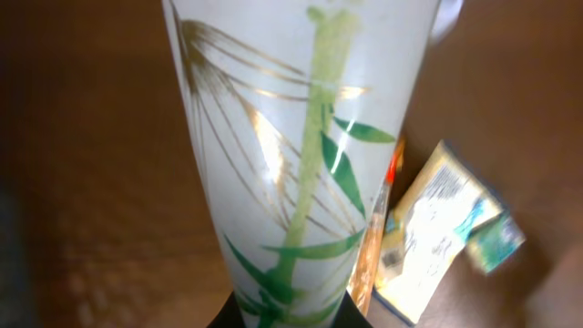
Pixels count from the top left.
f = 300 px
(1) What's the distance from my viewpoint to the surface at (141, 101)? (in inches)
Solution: Around 15.2 in.
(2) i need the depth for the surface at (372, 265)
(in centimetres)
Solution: Around 38.6 cm.
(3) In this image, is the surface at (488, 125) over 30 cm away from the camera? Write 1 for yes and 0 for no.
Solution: 1
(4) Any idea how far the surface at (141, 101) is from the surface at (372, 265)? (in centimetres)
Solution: Around 37.2 cm.
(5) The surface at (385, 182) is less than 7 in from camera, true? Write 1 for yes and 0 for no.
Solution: 0
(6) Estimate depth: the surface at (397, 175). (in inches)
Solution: Around 17.0 in.
